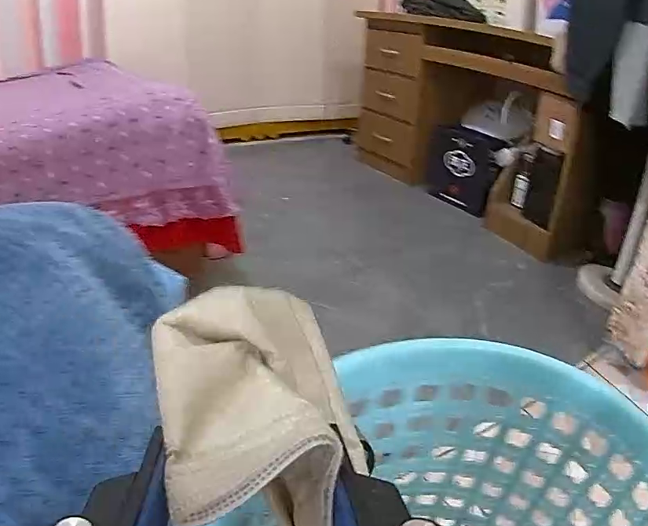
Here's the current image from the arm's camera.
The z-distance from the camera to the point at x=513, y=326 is 120 cm.
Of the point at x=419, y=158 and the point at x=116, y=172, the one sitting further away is the point at x=419, y=158.
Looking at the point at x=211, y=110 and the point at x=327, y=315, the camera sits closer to the point at x=327, y=315.
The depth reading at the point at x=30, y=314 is 25 cm.
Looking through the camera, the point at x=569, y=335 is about 118 cm away.
